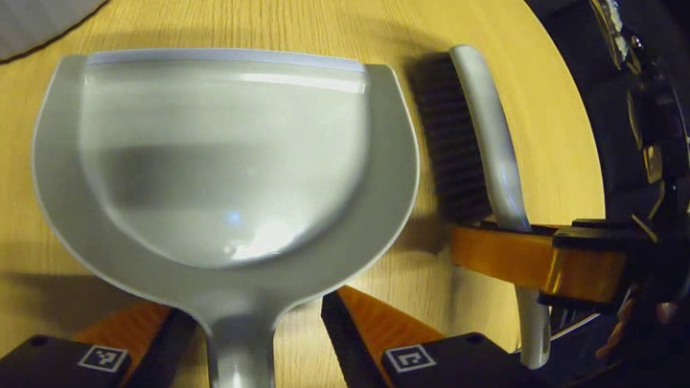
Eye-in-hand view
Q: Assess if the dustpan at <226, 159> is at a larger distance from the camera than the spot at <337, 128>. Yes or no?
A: no
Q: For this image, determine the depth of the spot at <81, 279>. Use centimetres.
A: Looks like 12 cm.
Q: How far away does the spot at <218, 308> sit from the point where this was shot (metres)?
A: Looks like 0.11 m.
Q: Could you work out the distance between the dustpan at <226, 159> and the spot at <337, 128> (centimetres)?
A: 7 cm
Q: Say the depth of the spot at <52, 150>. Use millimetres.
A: The camera is 92 mm from the spot at <52, 150>.
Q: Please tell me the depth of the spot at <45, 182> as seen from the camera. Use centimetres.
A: I'd estimate 9 cm.
